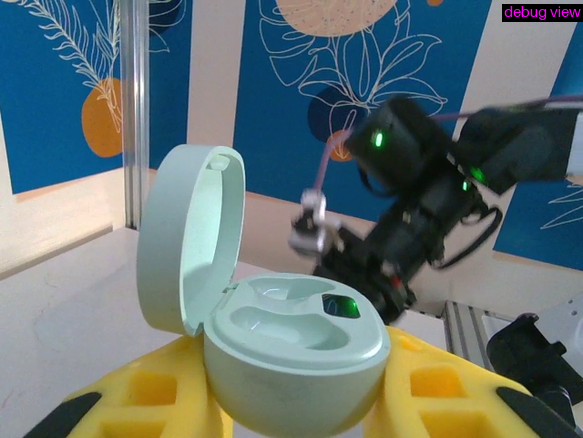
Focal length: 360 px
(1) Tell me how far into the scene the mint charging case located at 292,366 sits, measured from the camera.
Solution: 6.3 centimetres
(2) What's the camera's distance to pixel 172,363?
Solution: 7.3 centimetres
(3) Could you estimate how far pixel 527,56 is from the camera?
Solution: 56.2 centimetres
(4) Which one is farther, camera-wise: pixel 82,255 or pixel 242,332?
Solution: pixel 82,255
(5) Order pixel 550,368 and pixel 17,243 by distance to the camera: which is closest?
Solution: pixel 550,368
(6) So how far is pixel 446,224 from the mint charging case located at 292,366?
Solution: 27.7 centimetres
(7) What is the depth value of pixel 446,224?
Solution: 30.6 centimetres
